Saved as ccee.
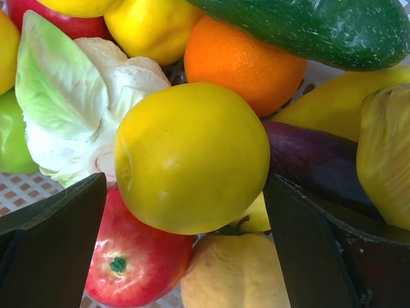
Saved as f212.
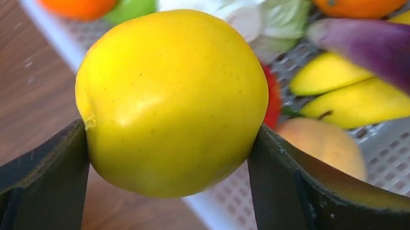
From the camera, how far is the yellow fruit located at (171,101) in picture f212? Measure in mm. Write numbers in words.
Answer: one hundred nine millimetres
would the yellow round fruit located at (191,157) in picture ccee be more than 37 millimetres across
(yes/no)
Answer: yes
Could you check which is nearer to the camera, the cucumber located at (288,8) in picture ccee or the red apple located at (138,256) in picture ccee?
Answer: the cucumber
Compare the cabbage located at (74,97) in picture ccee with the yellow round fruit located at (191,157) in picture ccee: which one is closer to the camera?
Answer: the yellow round fruit
